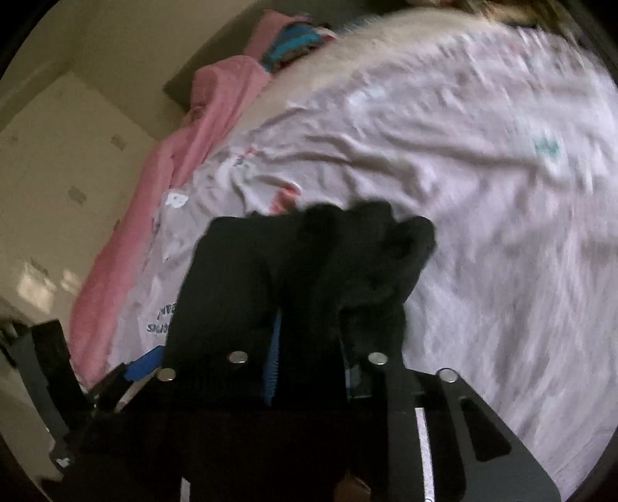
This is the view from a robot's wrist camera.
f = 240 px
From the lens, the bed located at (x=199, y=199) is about 0.45 m away.
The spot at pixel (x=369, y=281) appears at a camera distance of 0.13 m.
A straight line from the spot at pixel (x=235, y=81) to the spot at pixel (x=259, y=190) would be 1.02 m long.
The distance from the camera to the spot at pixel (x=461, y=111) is 0.18 m.
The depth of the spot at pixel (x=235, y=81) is 0.92 m.
